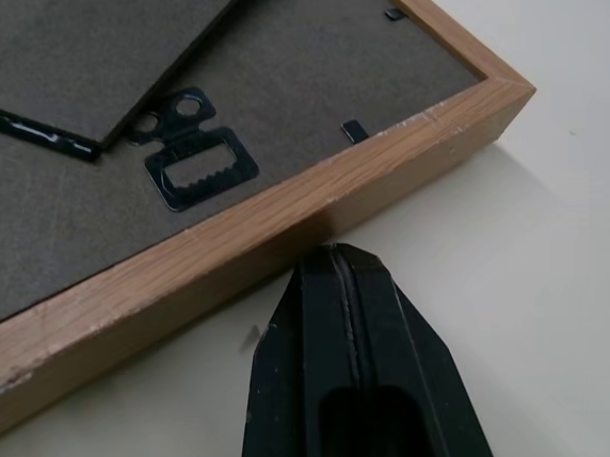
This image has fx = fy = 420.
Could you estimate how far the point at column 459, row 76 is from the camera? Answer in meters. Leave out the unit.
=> 0.111
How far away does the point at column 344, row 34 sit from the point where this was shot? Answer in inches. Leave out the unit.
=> 4.5
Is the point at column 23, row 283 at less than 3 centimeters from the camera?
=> no
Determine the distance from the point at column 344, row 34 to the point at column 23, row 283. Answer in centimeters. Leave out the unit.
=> 9.7
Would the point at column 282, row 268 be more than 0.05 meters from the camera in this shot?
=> yes
